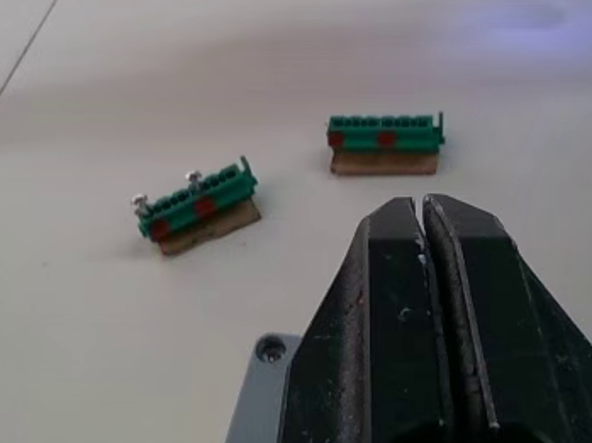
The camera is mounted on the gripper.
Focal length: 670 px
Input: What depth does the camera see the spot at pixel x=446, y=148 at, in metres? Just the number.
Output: 0.284
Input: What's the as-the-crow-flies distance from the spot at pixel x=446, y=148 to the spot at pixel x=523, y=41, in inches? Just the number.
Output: 3.2
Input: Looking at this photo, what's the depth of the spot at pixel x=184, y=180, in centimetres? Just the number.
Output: 30.0
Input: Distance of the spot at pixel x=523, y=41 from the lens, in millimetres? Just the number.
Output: 318
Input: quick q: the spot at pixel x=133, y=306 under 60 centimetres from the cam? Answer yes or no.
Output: Yes
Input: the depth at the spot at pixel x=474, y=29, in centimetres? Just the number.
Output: 32.9
